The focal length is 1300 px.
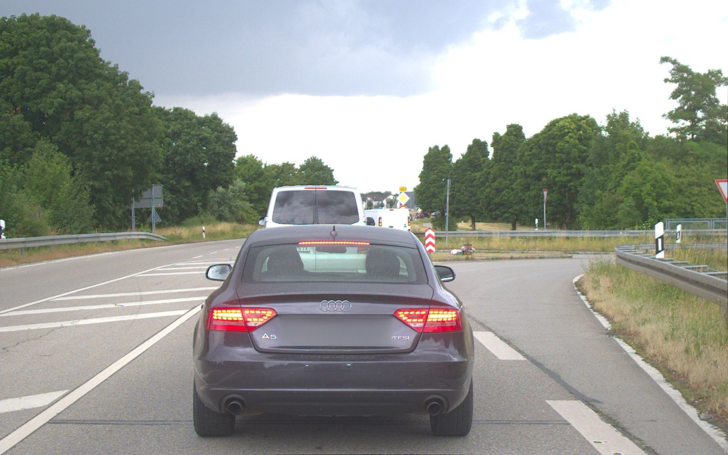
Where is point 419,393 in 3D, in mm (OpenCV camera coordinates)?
(337, 989, 7596)

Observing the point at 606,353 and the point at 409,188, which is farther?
the point at 409,188

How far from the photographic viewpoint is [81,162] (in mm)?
65886

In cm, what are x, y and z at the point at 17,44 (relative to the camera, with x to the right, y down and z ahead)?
(-1848, -951, 6973)

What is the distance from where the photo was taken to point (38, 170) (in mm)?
54109

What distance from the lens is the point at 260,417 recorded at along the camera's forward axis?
7.75m

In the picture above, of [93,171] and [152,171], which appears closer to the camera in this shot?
[93,171]

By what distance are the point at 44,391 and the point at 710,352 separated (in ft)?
19.7

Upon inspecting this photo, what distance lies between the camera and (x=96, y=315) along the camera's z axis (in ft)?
60.9

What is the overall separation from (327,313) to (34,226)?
4052 centimetres

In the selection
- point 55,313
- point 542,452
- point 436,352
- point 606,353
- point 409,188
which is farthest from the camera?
point 409,188

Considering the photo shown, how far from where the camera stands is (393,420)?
25.2ft

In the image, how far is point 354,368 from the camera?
761 centimetres

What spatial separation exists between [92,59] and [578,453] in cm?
6231

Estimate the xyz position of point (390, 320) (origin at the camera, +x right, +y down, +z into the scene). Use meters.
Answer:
(0.17, 0.57, 7.62)

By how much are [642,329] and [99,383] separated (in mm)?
7137

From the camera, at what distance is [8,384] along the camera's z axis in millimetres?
11300

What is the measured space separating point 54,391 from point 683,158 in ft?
207

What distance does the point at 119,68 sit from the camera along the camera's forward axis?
68976 millimetres

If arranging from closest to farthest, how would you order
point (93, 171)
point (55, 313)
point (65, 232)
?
point (55, 313), point (65, 232), point (93, 171)

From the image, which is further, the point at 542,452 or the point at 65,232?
the point at 65,232

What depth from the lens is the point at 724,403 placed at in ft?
32.5

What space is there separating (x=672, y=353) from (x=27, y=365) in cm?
632
